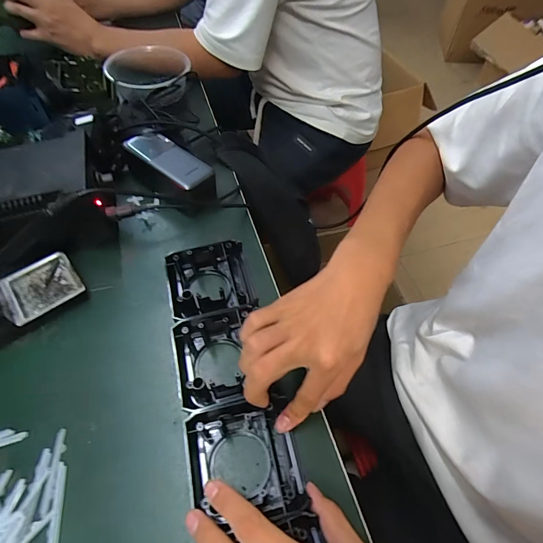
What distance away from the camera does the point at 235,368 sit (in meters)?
0.36

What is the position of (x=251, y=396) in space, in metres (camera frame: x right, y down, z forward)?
(-0.016, 0.098, 0.279)

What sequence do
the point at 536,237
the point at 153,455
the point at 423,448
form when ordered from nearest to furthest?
the point at 536,237, the point at 153,455, the point at 423,448

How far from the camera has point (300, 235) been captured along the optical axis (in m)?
0.60

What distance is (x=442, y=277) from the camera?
1313 mm

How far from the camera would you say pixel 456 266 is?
1.33 metres

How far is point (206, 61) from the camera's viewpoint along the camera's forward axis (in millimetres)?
614

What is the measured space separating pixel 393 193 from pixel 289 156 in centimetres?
45.8

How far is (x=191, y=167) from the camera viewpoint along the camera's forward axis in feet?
1.49

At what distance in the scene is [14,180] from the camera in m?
0.38

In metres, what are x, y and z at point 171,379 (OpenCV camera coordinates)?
(-0.098, 0.106, 0.350)

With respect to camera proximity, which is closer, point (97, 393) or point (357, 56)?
point (97, 393)

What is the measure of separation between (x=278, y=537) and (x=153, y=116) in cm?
50.8

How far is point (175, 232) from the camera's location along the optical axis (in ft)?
1.54

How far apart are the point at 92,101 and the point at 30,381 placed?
0.44 meters

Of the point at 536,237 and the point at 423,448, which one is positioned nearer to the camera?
the point at 536,237

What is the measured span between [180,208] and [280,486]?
0.34 m

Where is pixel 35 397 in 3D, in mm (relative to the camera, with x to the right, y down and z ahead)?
(-220, 117, 332)

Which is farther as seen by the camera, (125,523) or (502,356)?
(502,356)

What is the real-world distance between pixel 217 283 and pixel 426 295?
1.10m

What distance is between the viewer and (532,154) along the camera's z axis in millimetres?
300

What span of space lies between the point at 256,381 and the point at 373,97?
2.526 feet

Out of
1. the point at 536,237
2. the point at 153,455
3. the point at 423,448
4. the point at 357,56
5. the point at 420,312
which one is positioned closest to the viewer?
the point at 536,237
